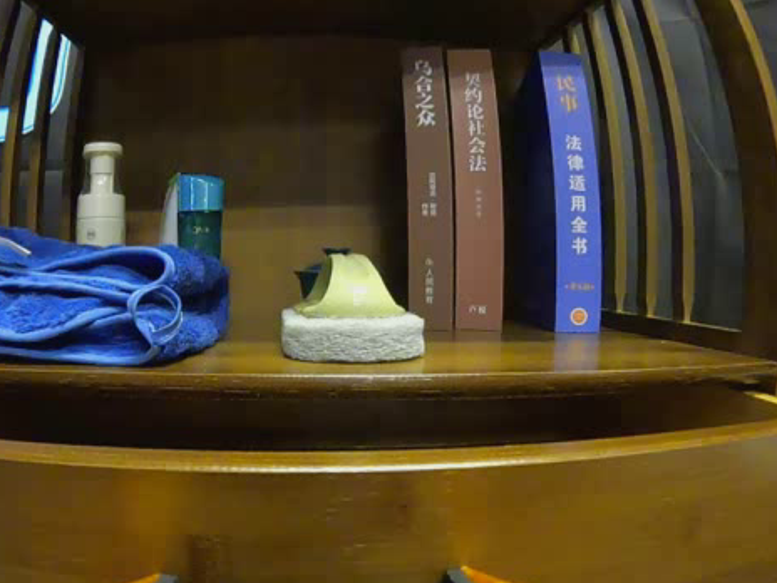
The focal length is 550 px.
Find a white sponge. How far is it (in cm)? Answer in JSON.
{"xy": [352, 315], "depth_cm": 27.8}
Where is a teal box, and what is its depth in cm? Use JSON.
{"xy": [195, 213], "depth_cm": 44.9}
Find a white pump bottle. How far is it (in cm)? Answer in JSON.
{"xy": [99, 198], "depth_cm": 44.8}
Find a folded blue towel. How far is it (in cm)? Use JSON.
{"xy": [57, 299], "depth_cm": 25.7}
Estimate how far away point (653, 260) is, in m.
0.377
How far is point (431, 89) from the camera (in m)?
0.385
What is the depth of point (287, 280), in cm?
58.1
